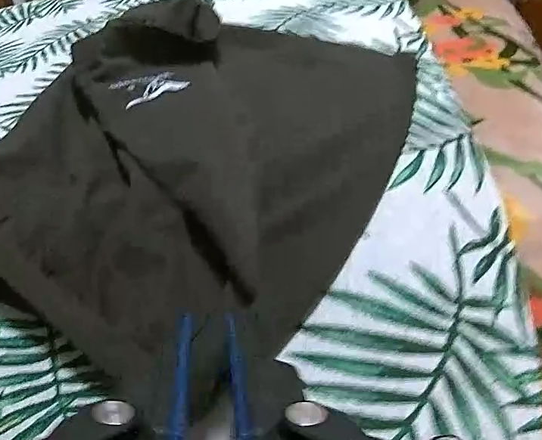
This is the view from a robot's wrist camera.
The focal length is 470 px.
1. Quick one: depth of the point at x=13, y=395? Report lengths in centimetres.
Approx. 15.8 cm.
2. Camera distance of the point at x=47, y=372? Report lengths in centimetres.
Approx. 16.6 cm.
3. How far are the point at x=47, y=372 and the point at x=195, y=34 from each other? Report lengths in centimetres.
Approx. 25.0 cm.
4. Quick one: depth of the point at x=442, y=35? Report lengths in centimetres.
Approx. 94.9 cm.
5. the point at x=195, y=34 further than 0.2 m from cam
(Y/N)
Y.
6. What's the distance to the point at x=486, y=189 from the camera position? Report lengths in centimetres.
Approx. 22.3 cm.
